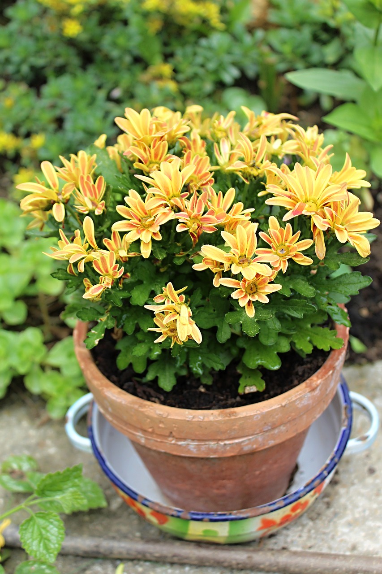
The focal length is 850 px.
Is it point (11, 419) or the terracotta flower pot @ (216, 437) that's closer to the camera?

The terracotta flower pot @ (216, 437)

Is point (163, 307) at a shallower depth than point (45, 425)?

Yes

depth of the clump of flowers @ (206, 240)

Roughly 59.7 centimeters

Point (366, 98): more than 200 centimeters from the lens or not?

No

